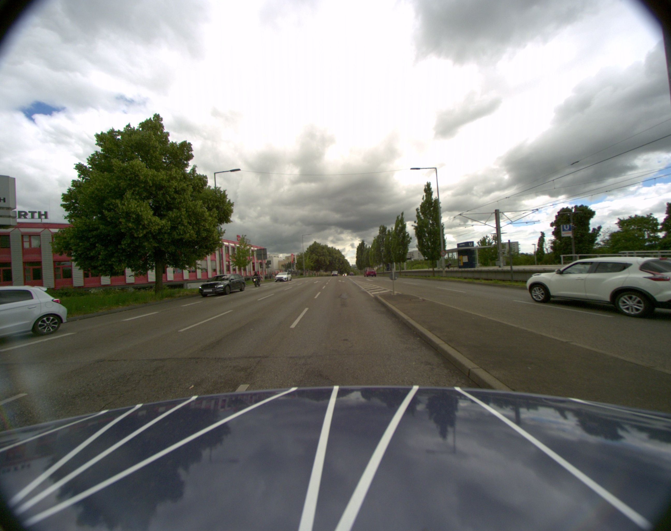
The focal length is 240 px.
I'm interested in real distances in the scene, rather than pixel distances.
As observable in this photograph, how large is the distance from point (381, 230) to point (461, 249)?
61.0 feet

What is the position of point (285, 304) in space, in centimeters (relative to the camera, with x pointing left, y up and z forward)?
(239, -171, 1098)

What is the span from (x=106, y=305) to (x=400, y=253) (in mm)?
32669

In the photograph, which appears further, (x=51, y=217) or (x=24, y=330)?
(x=51, y=217)

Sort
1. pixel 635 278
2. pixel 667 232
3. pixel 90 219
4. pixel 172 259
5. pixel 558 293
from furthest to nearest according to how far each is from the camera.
pixel 667 232, pixel 172 259, pixel 90 219, pixel 558 293, pixel 635 278

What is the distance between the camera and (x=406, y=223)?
3682 cm

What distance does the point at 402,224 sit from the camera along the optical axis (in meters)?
36.4

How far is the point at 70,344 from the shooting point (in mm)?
5943

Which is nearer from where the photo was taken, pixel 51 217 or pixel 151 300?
pixel 151 300

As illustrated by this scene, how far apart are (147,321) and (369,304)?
837 cm

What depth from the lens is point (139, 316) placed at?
32.1 ft

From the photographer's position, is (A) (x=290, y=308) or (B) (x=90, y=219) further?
(B) (x=90, y=219)

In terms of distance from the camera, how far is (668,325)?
5.70 m

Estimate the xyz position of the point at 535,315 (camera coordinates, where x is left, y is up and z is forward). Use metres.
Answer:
(-6.11, -1.45, 7.24)

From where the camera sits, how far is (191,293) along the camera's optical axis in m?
17.7

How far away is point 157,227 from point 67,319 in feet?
20.7

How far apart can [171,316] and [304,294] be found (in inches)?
282

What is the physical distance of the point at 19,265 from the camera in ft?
79.3

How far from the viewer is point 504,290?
1347 cm

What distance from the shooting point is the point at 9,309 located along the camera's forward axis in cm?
583

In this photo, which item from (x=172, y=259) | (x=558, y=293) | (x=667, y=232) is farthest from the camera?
(x=667, y=232)

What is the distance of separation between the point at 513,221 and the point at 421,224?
33.6ft

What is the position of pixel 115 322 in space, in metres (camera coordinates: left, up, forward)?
(8.22, -2.00, 8.76)
